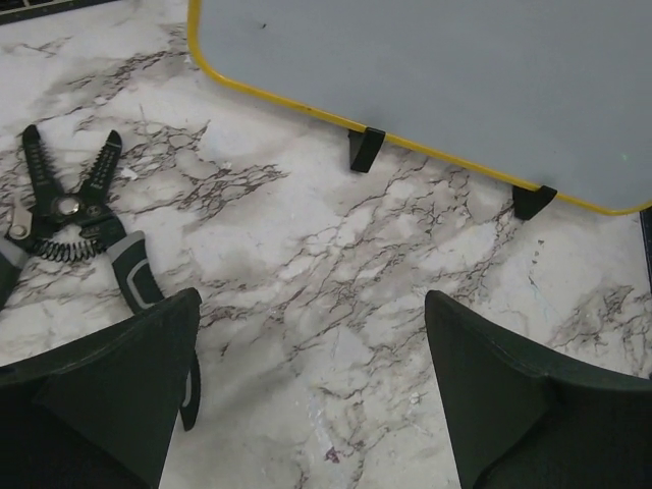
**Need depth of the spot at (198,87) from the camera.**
Depth: 251 mm.

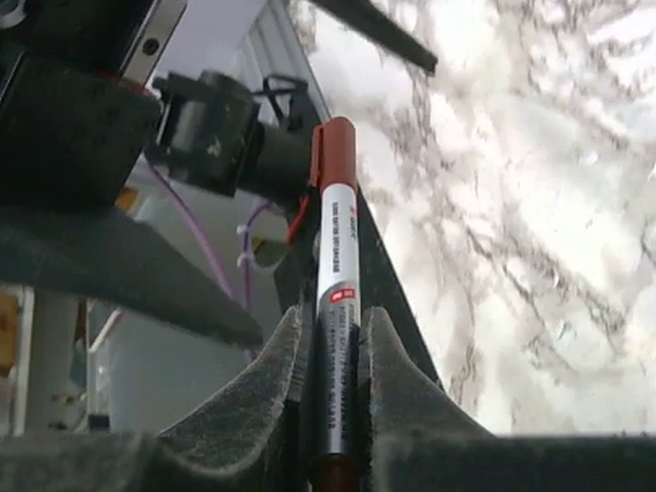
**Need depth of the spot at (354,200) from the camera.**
Depth: 187 mm.

